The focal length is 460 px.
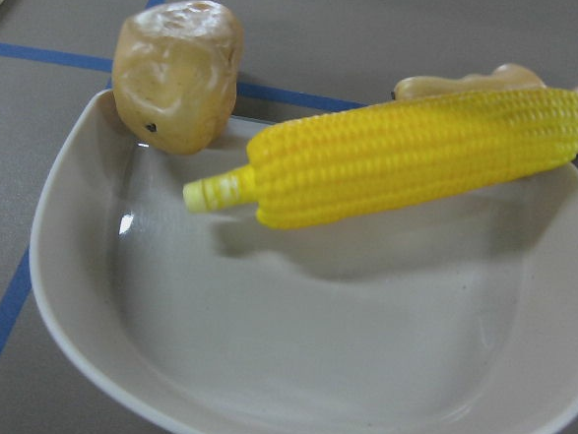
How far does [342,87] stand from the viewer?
273 millimetres

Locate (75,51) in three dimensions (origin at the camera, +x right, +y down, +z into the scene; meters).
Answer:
(-0.129, -0.100, 0.276)

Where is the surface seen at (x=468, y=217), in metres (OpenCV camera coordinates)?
(0.090, 0.001, 0.232)

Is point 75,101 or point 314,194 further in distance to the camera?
point 75,101

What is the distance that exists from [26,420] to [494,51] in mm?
322

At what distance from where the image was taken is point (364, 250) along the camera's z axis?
0.221 metres

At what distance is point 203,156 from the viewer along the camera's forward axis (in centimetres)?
24.1

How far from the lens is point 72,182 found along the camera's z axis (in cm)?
20.0

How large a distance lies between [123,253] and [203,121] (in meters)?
0.072

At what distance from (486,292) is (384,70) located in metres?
0.146

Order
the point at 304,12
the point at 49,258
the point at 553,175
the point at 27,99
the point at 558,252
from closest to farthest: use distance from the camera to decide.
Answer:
1. the point at 49,258
2. the point at 558,252
3. the point at 553,175
4. the point at 27,99
5. the point at 304,12

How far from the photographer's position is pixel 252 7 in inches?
11.91

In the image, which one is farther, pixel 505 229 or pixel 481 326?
pixel 505 229

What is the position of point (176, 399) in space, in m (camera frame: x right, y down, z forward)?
(-0.044, 0.072, 0.180)

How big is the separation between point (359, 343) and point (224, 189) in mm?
89

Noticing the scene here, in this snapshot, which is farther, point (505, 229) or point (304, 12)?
point (304, 12)

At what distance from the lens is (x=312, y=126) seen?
0.191m

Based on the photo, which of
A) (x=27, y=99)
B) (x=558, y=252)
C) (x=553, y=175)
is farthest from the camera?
(x=27, y=99)

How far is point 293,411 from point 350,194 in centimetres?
9.1

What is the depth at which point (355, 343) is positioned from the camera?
0.651ft

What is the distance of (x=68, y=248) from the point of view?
0.187m

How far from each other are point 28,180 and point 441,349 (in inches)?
8.48

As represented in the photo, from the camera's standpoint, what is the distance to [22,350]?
192 mm
